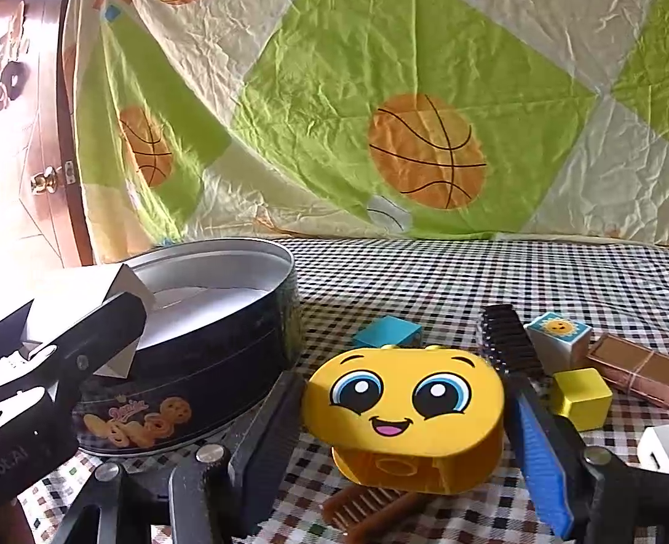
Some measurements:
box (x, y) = x=109, y=288
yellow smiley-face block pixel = x=404, y=399
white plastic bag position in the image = No white plastic bag in view
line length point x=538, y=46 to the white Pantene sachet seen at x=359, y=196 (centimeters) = Not in this picture
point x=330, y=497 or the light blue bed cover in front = Not in frame
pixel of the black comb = x=505, y=343
